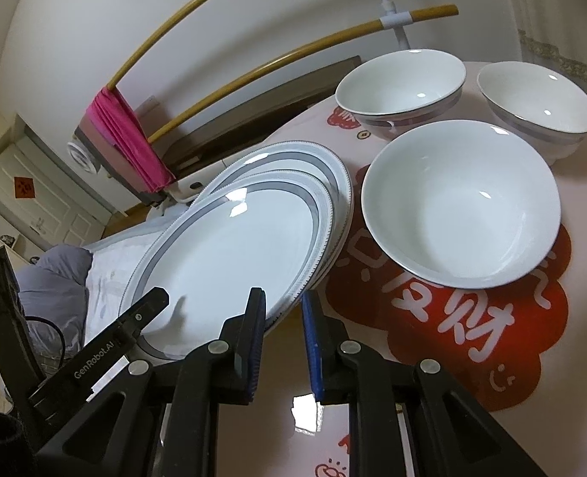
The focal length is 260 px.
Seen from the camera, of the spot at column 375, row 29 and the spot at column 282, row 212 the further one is the spot at column 375, row 29.
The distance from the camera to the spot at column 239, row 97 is 1445 mm.
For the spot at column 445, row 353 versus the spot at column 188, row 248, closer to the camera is the spot at column 445, row 353.
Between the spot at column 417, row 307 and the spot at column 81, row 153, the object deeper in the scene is the spot at column 81, row 153.
